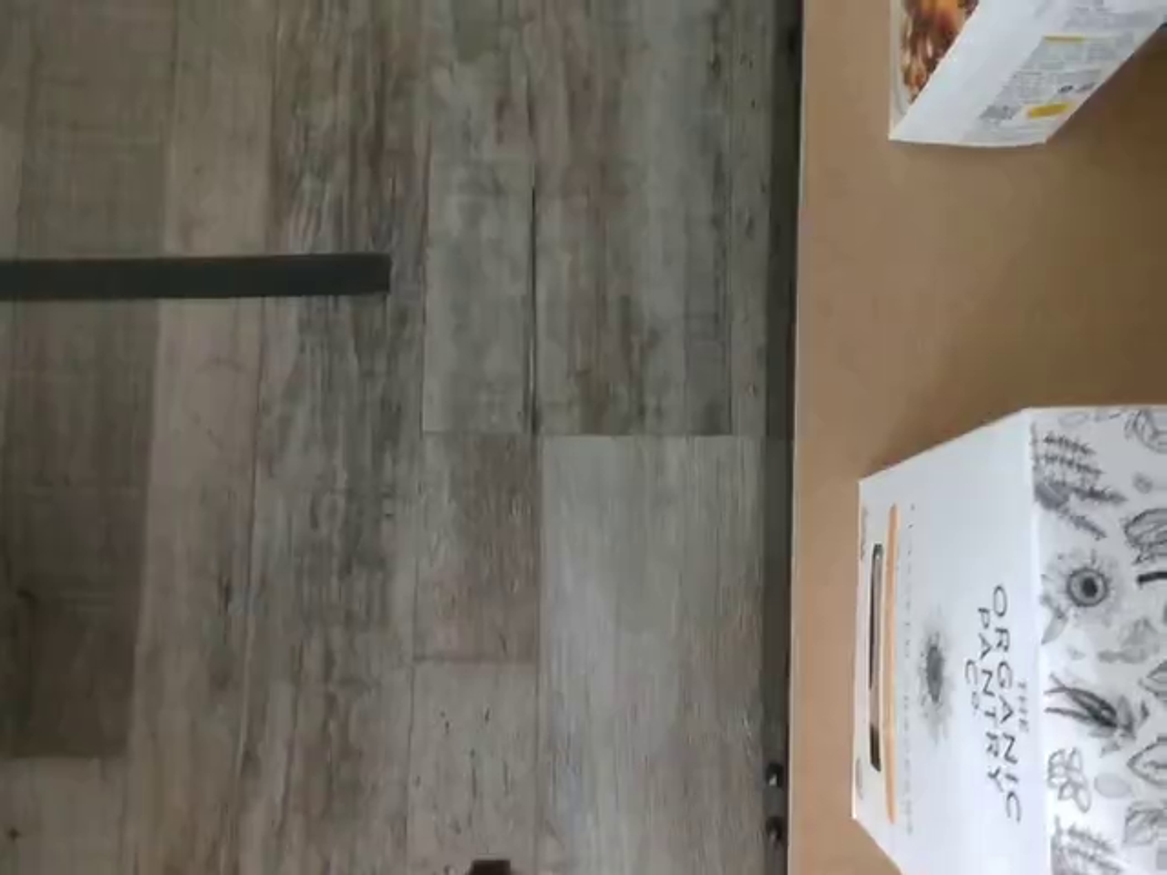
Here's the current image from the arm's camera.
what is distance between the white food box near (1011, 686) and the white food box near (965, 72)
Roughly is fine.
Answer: 21 cm.
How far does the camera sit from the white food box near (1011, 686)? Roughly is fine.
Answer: 23 cm.
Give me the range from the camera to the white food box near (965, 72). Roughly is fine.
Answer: 35 cm.
